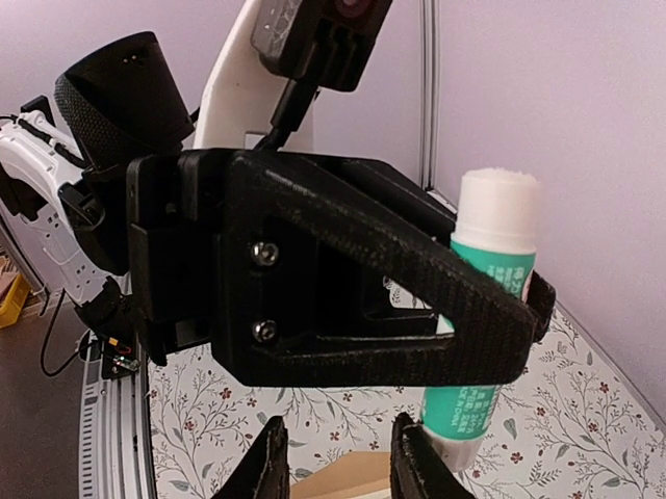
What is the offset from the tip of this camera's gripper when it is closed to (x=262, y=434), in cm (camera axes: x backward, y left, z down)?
(1.3, 1.9, -0.5)

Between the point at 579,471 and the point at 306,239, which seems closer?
the point at 306,239

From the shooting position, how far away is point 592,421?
377 mm

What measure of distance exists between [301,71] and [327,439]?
0.453 meters

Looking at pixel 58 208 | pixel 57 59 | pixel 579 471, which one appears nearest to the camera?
pixel 58 208

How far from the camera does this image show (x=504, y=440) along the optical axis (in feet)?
1.282

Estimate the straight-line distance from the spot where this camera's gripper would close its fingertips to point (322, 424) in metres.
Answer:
0.400

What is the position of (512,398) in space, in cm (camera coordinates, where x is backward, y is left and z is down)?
(-43.6, -25.7, 21.8)

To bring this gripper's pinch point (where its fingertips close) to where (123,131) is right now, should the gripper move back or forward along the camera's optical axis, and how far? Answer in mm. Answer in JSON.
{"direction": "forward", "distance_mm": 37}

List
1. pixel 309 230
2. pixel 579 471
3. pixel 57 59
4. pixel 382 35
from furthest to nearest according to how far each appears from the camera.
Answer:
pixel 382 35 → pixel 57 59 → pixel 579 471 → pixel 309 230

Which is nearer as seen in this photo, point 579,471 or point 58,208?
point 58,208

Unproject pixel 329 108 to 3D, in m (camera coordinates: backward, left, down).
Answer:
(-0.715, 0.011, -0.294)

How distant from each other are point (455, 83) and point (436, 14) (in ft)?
0.534

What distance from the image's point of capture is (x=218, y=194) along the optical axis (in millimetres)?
86

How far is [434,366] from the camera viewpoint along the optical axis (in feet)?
0.221

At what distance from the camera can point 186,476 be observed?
1.269ft

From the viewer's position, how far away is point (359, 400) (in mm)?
469

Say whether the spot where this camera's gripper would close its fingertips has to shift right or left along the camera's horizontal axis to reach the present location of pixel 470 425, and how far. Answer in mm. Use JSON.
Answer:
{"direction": "right", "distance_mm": 31}

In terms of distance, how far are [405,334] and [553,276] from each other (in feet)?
1.991

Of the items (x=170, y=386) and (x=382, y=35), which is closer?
(x=170, y=386)

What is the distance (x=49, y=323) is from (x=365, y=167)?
846 mm

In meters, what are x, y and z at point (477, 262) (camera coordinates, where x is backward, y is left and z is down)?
(-0.067, -0.028, 0.003)

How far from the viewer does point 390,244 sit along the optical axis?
0.069m

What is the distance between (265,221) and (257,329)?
0.028 meters

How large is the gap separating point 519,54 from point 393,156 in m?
0.410

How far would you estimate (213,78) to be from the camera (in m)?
0.104

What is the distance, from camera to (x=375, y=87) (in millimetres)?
721
